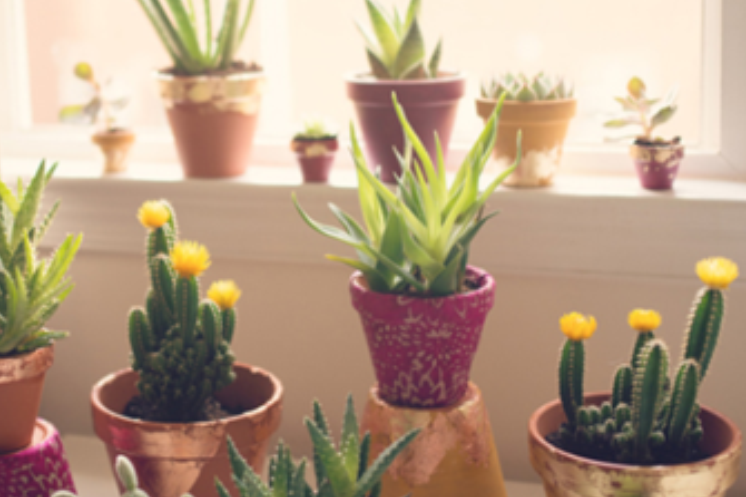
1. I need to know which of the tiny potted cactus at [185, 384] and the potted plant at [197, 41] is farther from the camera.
For the tiny potted cactus at [185, 384] versus the potted plant at [197, 41], the deeper object is the potted plant.
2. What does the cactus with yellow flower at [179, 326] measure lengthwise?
The longest visible dimension of the cactus with yellow flower at [179, 326] is 0.17 m.
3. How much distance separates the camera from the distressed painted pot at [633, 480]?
From where the picture was taken, the distressed painted pot at [633, 480] is about 1.12 m away.
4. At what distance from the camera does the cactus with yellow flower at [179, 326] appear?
From the viewpoint of this photo, the cactus with yellow flower at [179, 326] is 1.23 m away.
